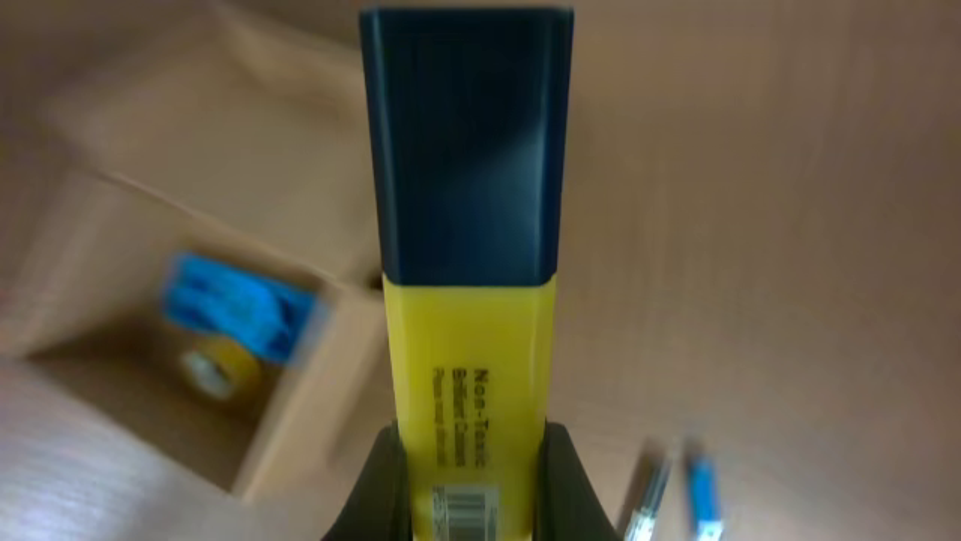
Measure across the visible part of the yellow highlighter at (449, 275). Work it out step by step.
Physical size: about 2.3 cm
Opposite edges: (385, 275), (554, 275)
Apparent size = 554 - 385 = 169 px
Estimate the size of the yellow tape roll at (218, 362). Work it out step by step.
Physical size: about 5.8 cm
Opposite edges: (195, 344), (250, 399)
Apparent size = sqrt((250 - 195)^2 + (399 - 344)^2) = 78 px
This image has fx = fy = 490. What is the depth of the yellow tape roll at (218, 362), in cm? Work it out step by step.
Depth = focal length * physical size / apparent size = 490 * 5.8 / 78 = 36.4 cm
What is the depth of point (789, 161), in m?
0.339
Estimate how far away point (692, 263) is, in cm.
34.1
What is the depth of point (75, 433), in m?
0.400
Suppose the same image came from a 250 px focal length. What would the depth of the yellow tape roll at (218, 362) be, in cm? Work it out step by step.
Depth = focal length * physical size / apparent size = 250 * 5.8 / 78 = 18.6 cm
